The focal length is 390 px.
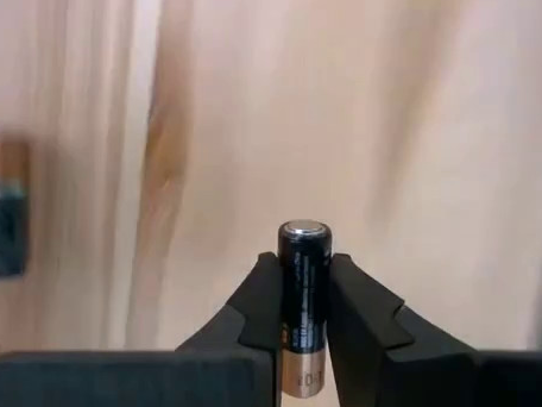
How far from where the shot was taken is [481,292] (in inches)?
7.75

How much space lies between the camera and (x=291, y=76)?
5.81 inches

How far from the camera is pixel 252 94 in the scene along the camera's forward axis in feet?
0.47

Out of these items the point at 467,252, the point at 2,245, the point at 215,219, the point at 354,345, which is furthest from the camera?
the point at 467,252

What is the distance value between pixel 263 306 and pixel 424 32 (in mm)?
142

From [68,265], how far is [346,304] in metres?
0.11

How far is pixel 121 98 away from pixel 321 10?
81 mm

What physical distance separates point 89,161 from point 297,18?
9.2 cm

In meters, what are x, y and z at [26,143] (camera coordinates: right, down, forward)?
(-0.080, -0.020, 0.126)

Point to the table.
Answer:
(424,169)

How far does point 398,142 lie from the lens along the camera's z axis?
0.17m

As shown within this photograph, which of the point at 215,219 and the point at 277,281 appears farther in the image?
the point at 215,219

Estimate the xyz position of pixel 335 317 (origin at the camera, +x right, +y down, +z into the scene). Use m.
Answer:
(0.015, 0.026, 0.088)

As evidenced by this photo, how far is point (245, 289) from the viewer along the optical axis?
0.08 m

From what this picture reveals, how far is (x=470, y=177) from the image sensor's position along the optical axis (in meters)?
0.18

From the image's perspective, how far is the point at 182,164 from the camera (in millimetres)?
142

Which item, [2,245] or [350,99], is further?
[350,99]

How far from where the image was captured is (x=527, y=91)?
18.1 centimetres
